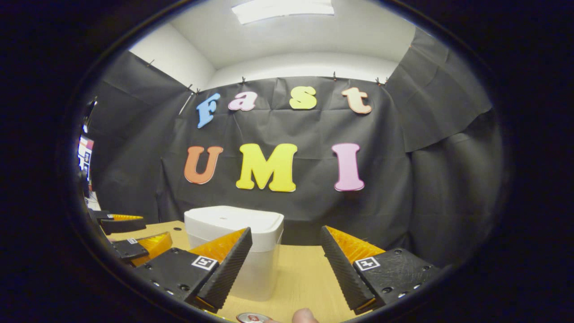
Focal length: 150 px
What is the depth value of the surface at (268, 66)? Measure in inches.

60.0 in.

Quick sanity check: the surface at (260, 145) more than 10 in out from the camera? Yes or no?

Yes.

Can you tell how far the surface at (255, 172) is from the camera? Measure in inches.

32.1 in.

Is the surface at (293, 62) located more distant from the camera compared to the surface at (223, 120)? Yes or no?

Yes.

How far into the scene is the surface at (289, 127), counting from the camera? Measure in inches.

34.8 in.

Length of the straight line joining the surface at (268, 66) and the surface at (223, 120)? Measure in inches.

52.6 in.

